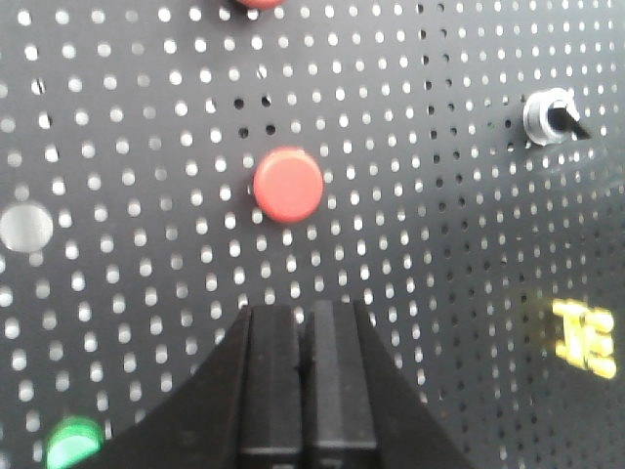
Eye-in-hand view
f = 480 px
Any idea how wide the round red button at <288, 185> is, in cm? 3.9 cm, roughly.
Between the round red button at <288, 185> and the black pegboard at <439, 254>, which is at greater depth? The black pegboard is the more distant one.
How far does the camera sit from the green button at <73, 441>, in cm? Approximately 23.2 cm.
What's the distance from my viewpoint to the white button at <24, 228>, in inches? The depth is 9.0 in.
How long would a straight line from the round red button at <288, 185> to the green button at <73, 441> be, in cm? roughly 16.2 cm
